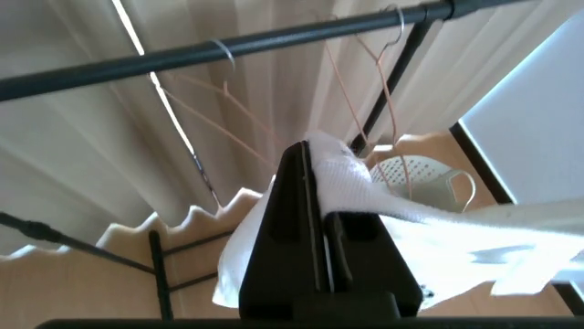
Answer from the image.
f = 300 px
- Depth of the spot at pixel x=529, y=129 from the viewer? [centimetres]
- Around 134.3 centimetres.
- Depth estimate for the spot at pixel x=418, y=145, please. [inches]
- Around 68.5 inches.
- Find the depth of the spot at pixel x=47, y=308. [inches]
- Around 49.1 inches.
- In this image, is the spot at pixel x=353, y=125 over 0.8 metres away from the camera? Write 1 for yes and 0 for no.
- 1
